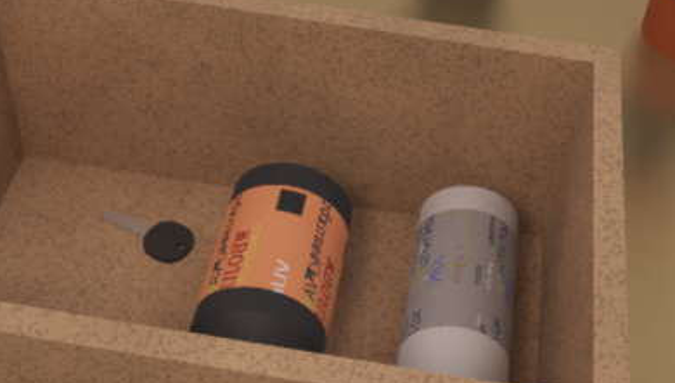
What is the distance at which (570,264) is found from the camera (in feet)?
1.50

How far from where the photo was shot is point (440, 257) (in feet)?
1.61

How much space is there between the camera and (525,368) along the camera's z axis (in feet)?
1.67

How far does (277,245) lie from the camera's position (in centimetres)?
47.4

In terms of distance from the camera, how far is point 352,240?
556 millimetres

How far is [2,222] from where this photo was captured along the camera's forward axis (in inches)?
21.73

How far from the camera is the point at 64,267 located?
53.4cm

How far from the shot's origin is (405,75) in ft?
1.65
